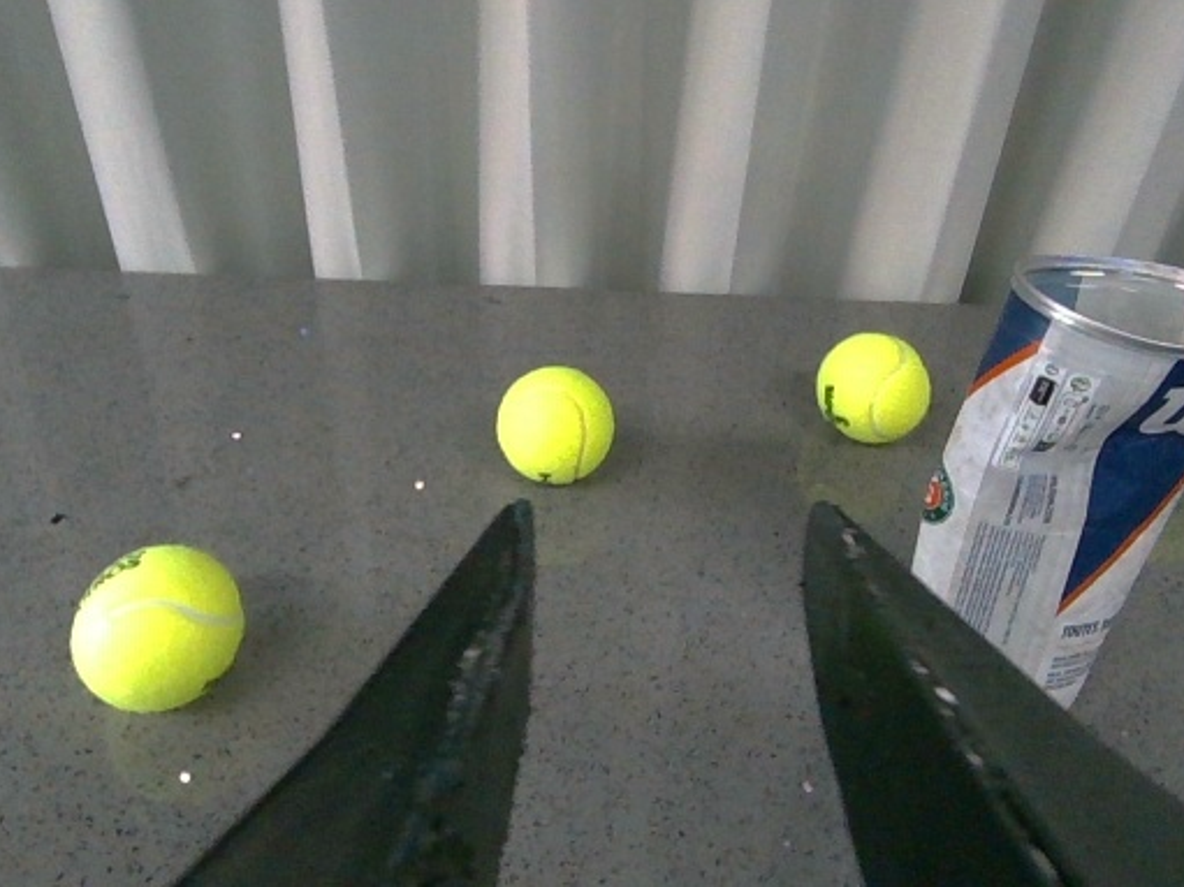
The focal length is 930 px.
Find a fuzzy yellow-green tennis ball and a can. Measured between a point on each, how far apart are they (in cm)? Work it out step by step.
Fuzzy yellow-green tennis ball: pixel (161, 621), depth ≈ 36.6 cm
Can: pixel (1080, 434), depth ≈ 31.4 cm
Gap in the image plane ≈ 34.7 cm
Depth gap = 36.6 - 31.4 = 5.2 cm
Distance = √(gap in the image plane² + depth gap²) = √(34.7² + 5.2²) = 35.1 cm
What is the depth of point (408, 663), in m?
0.074
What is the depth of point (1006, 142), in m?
0.700
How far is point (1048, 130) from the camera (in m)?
0.698
